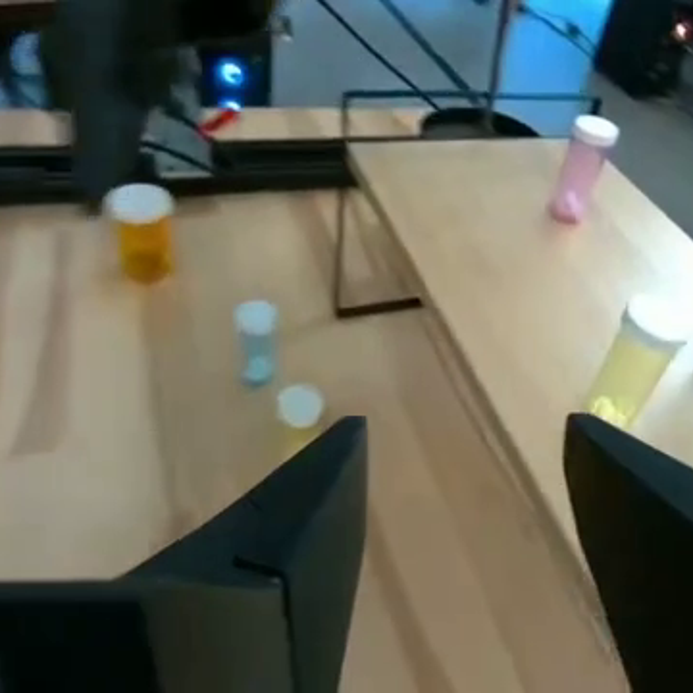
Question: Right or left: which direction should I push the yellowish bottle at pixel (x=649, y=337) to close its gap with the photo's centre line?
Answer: Left.

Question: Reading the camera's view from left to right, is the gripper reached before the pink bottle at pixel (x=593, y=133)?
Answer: Yes.

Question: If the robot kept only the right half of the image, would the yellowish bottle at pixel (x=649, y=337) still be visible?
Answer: Yes.

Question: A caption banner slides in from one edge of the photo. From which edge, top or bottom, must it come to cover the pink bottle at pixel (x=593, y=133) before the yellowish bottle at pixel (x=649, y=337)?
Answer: Top.

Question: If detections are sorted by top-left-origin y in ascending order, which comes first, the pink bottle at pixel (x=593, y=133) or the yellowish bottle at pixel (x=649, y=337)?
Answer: The pink bottle.

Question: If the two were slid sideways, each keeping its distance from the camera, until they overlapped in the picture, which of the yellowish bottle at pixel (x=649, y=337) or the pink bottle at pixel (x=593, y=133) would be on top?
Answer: The yellowish bottle.

